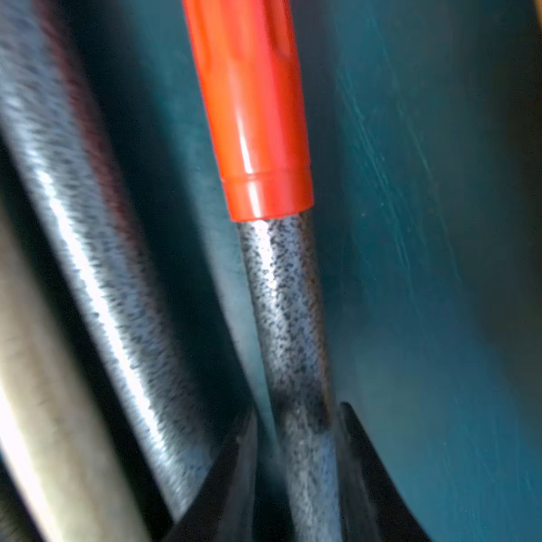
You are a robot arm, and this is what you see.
Work out how far the gripper fingertips are from the hoe near (274, 290). In inches, please. A rough figure will do.
2 inches from the fingertips.

